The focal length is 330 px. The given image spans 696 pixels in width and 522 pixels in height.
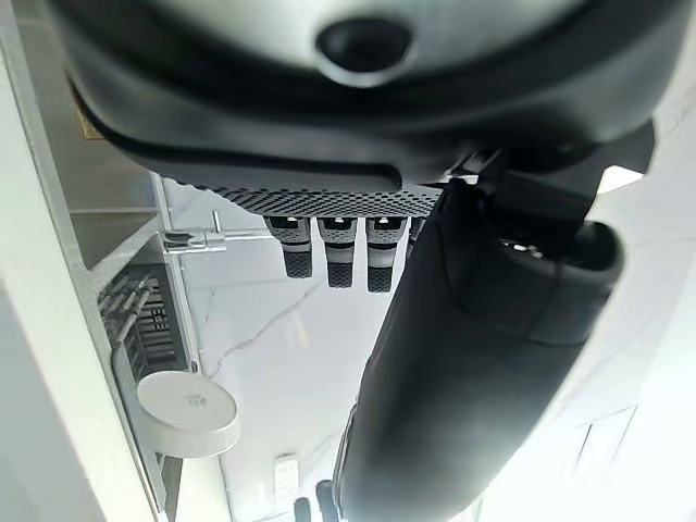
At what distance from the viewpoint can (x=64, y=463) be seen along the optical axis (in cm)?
22.8

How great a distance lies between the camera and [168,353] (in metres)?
0.607

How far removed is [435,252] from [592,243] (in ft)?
0.088

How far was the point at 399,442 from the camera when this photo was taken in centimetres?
7.7

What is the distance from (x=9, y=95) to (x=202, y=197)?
0.467m

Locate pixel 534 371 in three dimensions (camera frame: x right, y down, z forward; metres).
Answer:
(0.034, 0.019, 0.067)

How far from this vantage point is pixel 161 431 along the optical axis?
395 mm

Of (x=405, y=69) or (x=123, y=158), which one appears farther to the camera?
(x=123, y=158)

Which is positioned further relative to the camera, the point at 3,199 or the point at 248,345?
the point at 248,345

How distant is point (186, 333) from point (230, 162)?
2.237ft

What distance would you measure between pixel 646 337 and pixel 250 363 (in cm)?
120.9

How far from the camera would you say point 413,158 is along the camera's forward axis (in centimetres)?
6.1

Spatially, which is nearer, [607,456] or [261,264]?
[261,264]

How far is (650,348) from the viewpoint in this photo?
3.489ft

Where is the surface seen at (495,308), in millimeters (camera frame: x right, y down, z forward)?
(25, 6, 62)

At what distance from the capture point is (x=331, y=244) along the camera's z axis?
0.189 meters

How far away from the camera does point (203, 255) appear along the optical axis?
0.733 meters

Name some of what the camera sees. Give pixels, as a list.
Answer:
- white plate (187,411)
